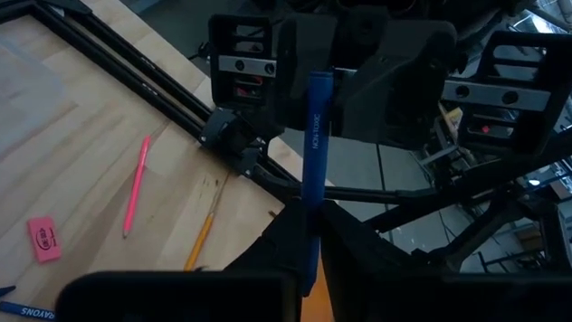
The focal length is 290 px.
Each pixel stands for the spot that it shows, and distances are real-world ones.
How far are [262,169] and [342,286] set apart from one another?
0.546 m

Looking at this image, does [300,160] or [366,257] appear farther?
[300,160]

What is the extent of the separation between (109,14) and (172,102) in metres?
0.209

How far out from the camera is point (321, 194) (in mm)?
100

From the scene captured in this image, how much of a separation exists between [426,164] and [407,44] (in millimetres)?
5496

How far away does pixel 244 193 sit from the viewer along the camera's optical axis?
1.880 feet

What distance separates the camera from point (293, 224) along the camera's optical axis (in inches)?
3.20

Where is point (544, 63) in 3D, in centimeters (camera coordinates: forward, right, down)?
(13.5, 12.0, -4.5)

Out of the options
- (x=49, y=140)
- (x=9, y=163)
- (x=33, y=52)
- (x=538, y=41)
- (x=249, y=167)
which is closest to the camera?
(x=538, y=41)

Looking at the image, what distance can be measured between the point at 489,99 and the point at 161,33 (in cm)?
222.2

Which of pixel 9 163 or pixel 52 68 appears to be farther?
pixel 52 68

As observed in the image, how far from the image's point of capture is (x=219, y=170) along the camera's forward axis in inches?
21.83

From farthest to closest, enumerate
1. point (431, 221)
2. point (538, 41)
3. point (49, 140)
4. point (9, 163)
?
point (431, 221), point (49, 140), point (9, 163), point (538, 41)

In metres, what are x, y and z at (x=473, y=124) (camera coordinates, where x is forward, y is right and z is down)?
(0.153, 0.099, -0.019)

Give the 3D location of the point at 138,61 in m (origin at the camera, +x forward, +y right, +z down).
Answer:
(0.520, -0.263, -0.178)

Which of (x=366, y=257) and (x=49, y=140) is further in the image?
(x=49, y=140)

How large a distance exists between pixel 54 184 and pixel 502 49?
0.443 m

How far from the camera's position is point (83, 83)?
0.440 metres

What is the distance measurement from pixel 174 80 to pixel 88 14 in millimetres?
164

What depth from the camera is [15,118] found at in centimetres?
35.3

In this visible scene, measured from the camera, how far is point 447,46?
0.423 feet

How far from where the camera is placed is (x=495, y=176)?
515 mm

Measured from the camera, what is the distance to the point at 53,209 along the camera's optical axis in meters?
0.336
